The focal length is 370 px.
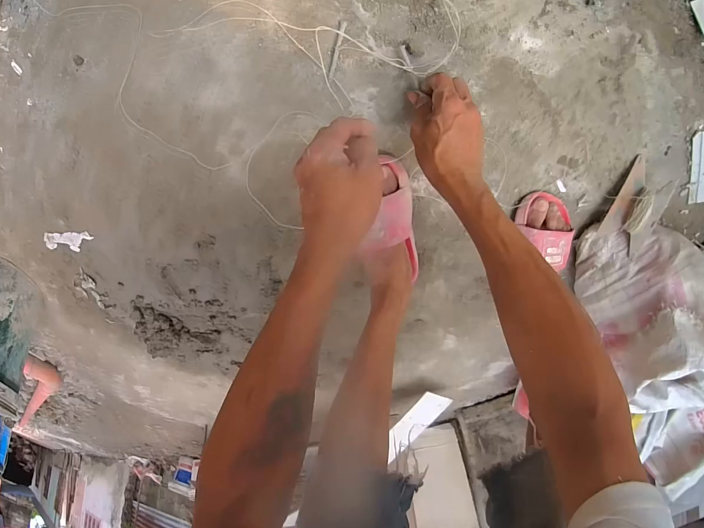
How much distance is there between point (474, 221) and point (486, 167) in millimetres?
210

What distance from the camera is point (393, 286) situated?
0.489 metres

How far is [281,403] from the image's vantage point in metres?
0.238

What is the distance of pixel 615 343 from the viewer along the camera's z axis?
509mm

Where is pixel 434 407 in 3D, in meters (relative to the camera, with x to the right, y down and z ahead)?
(0.234, 0.397, 0.942)

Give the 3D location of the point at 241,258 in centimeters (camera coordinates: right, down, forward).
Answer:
(-18.7, -1.2, 59.9)

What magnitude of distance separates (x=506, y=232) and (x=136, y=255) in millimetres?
611

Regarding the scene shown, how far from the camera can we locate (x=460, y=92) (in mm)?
320

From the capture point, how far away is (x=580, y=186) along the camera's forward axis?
1.517 feet

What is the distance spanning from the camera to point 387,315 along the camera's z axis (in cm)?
47.1

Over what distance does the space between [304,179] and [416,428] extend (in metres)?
0.918

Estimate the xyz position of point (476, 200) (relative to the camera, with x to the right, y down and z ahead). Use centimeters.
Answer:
(10.3, -5.4, 28.8)

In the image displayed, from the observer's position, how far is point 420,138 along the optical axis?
329 millimetres

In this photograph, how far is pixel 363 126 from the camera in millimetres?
322

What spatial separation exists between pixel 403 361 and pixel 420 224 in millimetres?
408

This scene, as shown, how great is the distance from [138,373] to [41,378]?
51.5 cm

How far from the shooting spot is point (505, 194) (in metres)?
0.484
